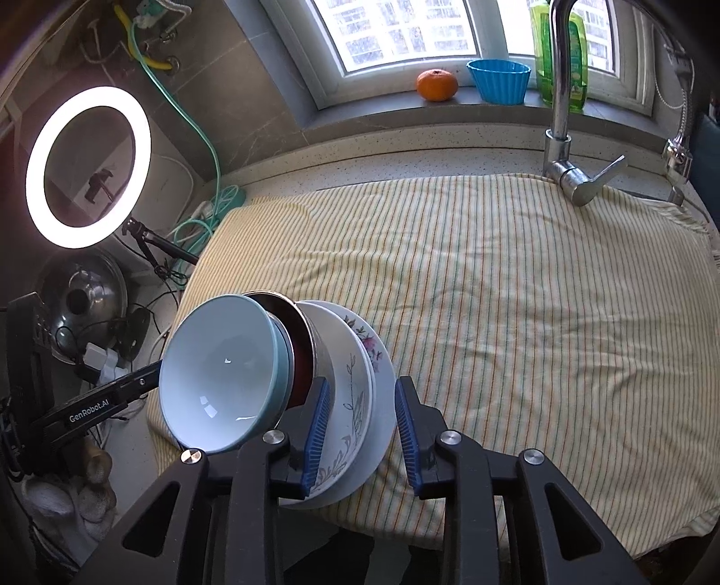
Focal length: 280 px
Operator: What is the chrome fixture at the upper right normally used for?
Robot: Running water into a sink
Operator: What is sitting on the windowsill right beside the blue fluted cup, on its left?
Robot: A small orange fruit
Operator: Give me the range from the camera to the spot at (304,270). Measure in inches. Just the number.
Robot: 13.2
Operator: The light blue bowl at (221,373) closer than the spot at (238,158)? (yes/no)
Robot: yes
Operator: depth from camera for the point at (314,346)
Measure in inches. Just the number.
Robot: 6.4
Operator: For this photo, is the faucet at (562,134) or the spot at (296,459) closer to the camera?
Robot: spot at (296,459)
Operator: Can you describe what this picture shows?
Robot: A robot gripper reaches over a striped cloth holding stacked bowls and plates, with a glowing ring light on the left and a window behind.
